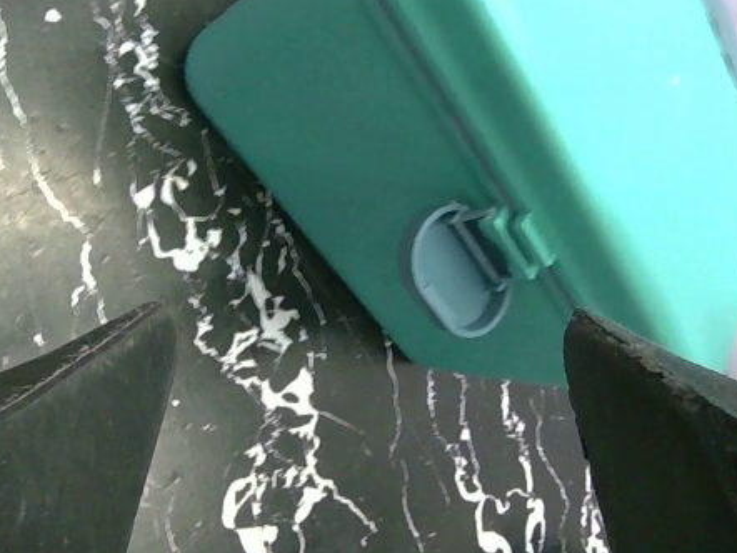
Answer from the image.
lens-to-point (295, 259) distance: 12.0 inches
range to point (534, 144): 7.4 inches
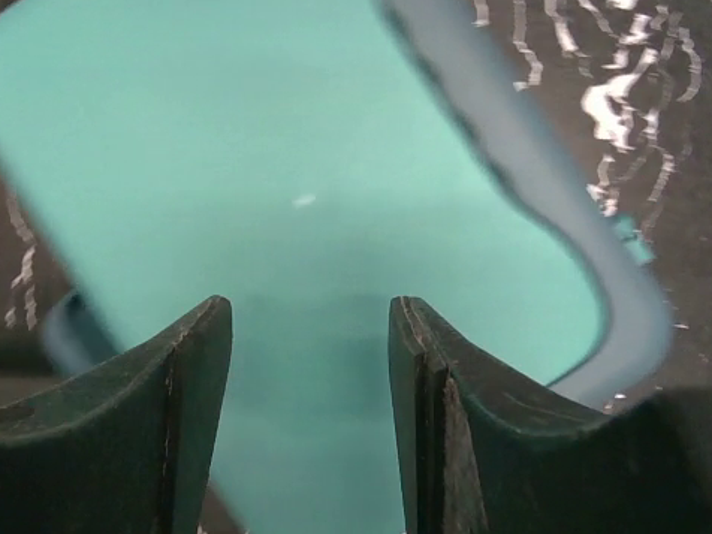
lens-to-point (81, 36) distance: 6.9 inches
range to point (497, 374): 3.6 inches
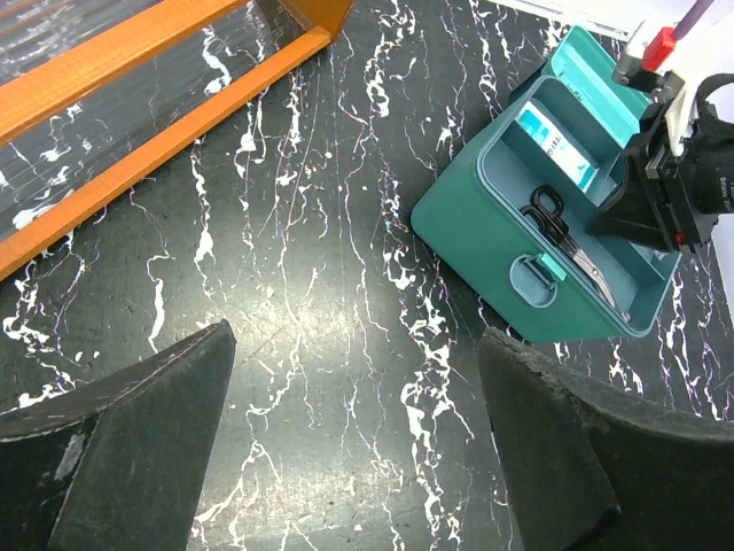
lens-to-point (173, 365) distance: 4.1 inches
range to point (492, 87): 22.0 inches
